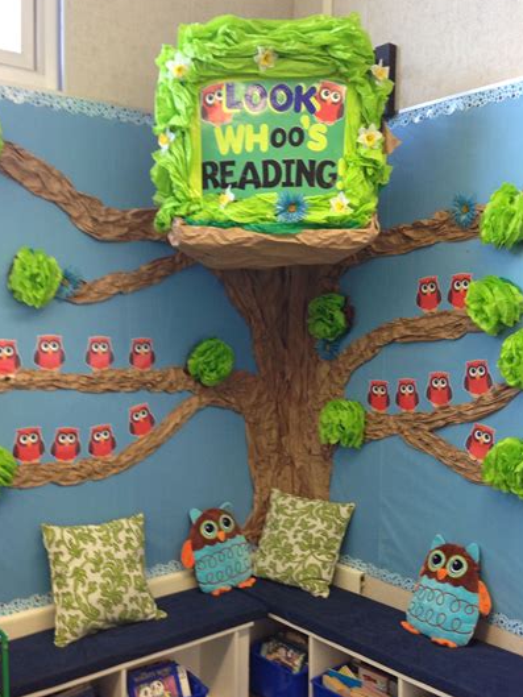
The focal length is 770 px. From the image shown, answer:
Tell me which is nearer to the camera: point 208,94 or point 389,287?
point 208,94

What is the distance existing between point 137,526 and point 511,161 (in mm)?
2010

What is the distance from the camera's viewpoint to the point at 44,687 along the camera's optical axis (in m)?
2.54

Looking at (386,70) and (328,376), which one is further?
(328,376)

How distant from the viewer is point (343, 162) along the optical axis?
2.74 meters

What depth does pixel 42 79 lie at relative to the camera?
9.75 ft

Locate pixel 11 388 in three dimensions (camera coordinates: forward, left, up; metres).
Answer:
(2.86, 0.94, -0.15)

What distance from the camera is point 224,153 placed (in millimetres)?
2749

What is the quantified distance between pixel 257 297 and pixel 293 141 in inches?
37.9

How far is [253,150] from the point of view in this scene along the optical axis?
2741 millimetres

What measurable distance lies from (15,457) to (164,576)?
0.87 metres

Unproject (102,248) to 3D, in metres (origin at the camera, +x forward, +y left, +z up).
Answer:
(3.10, 0.64, 0.40)

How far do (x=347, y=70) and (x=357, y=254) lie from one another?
86 cm

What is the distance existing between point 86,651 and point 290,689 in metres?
0.90

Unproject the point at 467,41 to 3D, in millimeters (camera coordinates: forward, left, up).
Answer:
(2954, -781, 1165)

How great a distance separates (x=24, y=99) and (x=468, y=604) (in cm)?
247

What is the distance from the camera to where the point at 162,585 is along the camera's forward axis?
10.7ft

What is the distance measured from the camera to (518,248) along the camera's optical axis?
108 inches

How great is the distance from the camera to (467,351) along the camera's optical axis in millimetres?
2923

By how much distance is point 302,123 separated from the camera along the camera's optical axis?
2735mm

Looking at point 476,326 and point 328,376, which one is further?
point 328,376
